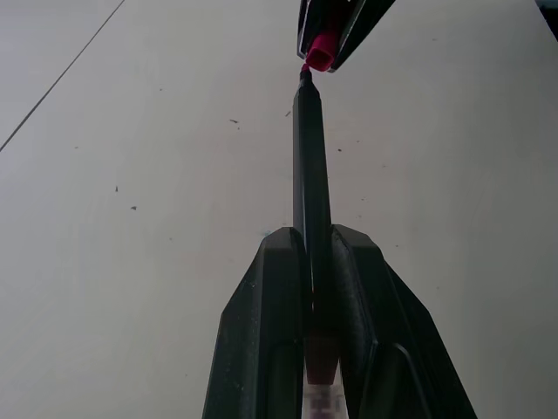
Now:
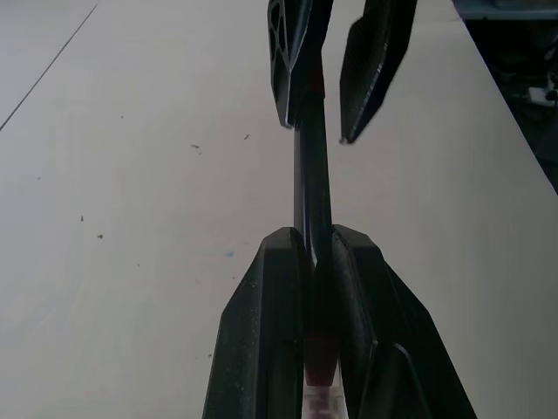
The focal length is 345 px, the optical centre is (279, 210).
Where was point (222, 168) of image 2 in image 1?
[262, 143]
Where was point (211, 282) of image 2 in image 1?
[247, 261]
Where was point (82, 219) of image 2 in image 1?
[116, 190]
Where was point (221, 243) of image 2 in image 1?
[258, 221]
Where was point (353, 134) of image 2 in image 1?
moved
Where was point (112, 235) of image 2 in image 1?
[145, 208]
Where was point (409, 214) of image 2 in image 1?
[468, 199]
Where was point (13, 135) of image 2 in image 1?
[53, 106]
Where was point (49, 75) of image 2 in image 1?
[89, 48]
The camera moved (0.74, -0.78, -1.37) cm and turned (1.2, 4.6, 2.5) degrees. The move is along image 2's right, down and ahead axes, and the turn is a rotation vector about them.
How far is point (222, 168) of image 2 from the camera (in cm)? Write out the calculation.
Same point in image 1: (262, 143)
Lens distortion: small
Without the rotation = (262, 143) rotated by (-1.2, -4.6, -2.5) degrees = (231, 151)
Disparity in y = 151 - 168 = -17 px
Pixels from centre = 151 - 210 = -59 px
Depth = (focal length * move down - pixels from centre * move ahead) / disparity = (345 * (-0.78) - (-59) * (-1.37)) / (-17) = (-269.1 - 80.83) / (-17) = -349.93 / (-17) = 20.6 cm
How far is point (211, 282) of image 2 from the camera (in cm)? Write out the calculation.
Same point in image 1: (247, 261)
Lens distortion: small
Without the rotation = (247, 261) rotated by (-1.2, -4.6, -2.5) degrees = (221, 271)
Disparity in y = 271 - 282 = -11 px
Pixels from centre = 271 - 210 = 61 px
Depth = (focal length * move down - pixels from centre * move ahead) / disparity = (345 * (-0.78) - 61 * (-1.37)) / (-11) = (-269.1 - (-83.57)) / (-11) = -185.53 / (-11) = 16.9 cm
